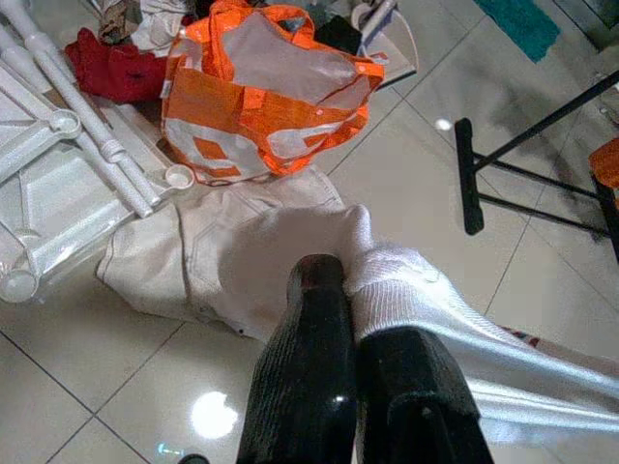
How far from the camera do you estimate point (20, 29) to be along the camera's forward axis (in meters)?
0.753

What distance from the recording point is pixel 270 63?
71.9 cm

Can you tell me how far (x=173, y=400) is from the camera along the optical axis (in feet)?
2.330

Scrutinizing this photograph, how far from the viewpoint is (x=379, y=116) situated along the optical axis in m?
1.146

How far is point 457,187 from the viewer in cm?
116.0

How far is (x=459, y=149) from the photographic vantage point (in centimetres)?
120.9

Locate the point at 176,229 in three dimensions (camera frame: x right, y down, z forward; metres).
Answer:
(-0.263, -0.007, 0.773)

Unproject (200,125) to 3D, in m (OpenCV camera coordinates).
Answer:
(-0.191, -0.187, 0.682)

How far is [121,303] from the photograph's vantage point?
28.95 inches

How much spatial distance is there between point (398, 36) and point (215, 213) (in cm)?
86.9

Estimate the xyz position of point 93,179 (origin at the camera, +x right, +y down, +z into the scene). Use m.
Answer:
(-0.417, -0.103, 0.755)

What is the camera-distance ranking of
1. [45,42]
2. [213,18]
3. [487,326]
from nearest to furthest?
[487,326]
[213,18]
[45,42]

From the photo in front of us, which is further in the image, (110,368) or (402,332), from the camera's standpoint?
(110,368)

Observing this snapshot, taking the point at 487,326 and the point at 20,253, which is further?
the point at 20,253

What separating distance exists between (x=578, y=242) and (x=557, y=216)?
0.107 meters

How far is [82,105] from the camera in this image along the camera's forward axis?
0.725 meters

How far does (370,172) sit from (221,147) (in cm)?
46.7

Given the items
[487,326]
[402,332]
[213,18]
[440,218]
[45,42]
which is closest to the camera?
[402,332]

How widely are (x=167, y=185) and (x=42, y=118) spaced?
0.792 feet

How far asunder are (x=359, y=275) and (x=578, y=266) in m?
1.426

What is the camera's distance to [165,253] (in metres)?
0.748

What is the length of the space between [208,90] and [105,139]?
0.257m

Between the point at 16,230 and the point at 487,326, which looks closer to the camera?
the point at 487,326
